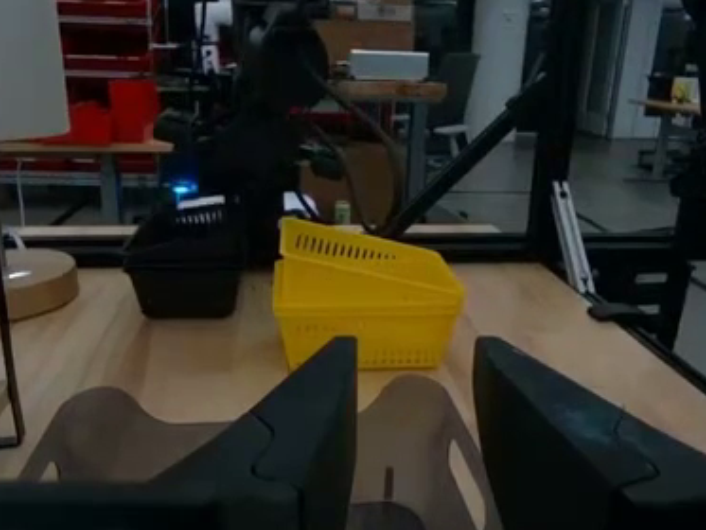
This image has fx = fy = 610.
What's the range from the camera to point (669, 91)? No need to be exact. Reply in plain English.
Somewhere near 176 inches.
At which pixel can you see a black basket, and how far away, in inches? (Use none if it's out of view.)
(180, 265), 23 inches
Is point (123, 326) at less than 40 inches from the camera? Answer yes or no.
Yes.
